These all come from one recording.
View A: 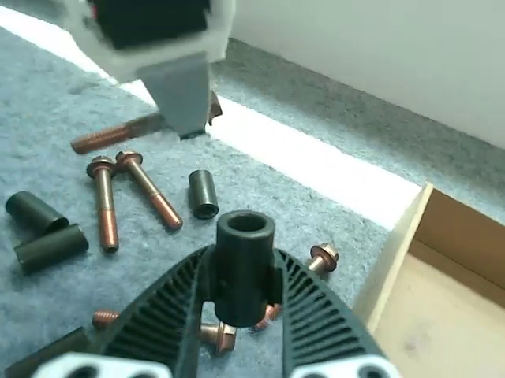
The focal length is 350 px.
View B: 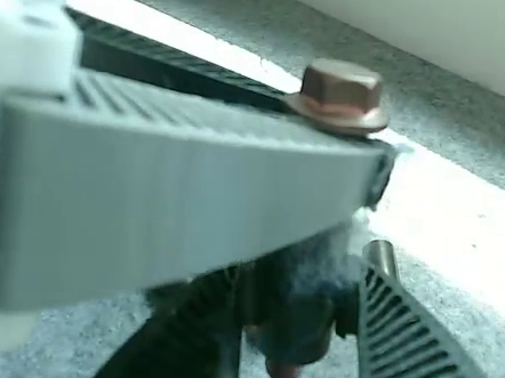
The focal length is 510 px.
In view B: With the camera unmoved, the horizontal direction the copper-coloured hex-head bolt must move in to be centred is left.
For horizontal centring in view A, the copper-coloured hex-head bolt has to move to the right.
